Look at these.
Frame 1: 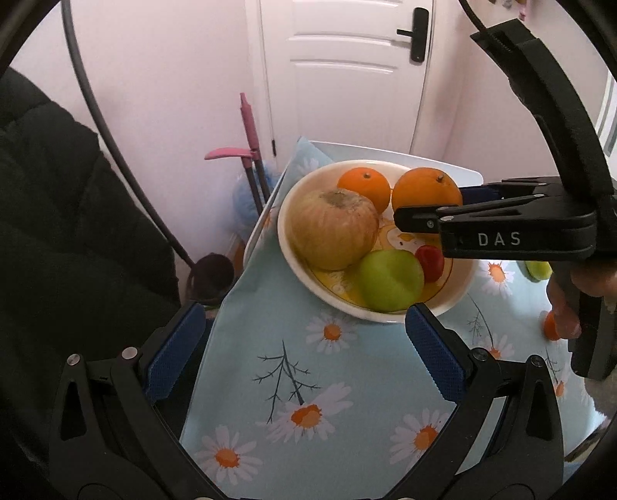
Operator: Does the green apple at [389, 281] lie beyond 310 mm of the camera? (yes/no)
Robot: No.
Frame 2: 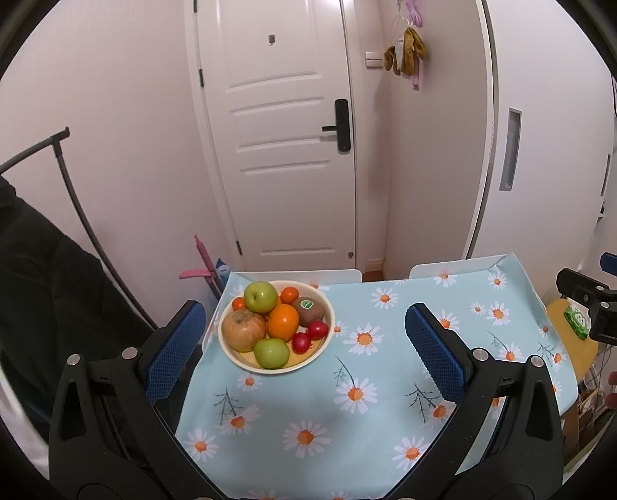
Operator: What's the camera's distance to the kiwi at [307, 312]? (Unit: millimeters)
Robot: 380
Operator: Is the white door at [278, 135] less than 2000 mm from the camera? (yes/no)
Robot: Yes.
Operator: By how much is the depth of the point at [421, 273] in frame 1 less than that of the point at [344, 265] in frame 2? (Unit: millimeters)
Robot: 1404
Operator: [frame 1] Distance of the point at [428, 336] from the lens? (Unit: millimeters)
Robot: 82
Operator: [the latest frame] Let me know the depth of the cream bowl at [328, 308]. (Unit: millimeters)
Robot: 394
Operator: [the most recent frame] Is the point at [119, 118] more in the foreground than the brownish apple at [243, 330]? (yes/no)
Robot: No.
